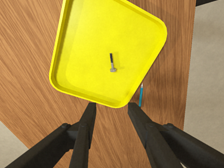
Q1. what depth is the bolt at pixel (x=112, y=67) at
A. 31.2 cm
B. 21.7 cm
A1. A

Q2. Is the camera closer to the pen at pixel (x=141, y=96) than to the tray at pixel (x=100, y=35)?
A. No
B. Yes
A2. A

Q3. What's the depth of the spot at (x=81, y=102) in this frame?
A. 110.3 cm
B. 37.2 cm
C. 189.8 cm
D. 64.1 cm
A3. B

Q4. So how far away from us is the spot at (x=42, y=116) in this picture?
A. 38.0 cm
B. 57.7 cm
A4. A

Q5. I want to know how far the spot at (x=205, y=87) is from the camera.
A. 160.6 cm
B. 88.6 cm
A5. A

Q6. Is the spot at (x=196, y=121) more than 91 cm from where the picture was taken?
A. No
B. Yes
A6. B

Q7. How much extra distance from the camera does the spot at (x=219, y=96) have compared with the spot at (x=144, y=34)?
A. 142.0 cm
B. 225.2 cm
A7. A

